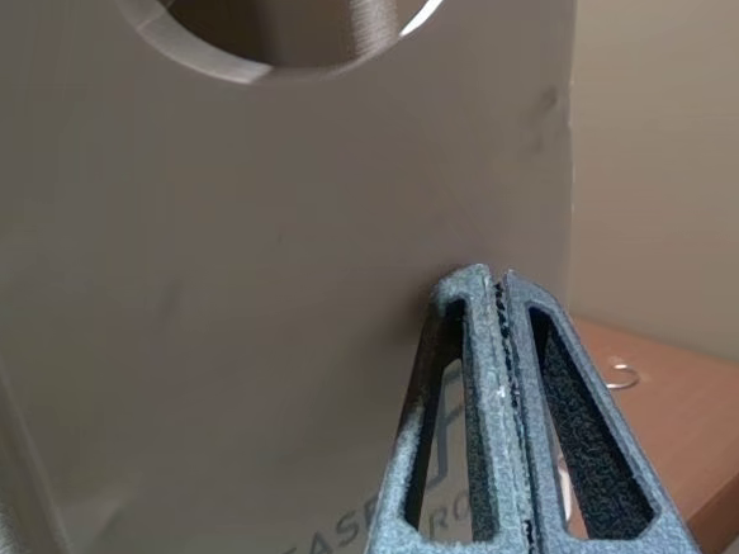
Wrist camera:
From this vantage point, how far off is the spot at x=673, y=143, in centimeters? 83.2
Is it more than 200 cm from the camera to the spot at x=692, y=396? No
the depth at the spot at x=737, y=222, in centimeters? 80.9
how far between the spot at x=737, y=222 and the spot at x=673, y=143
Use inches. 4.0
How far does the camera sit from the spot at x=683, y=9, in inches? 30.4
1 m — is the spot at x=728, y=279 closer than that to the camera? Yes
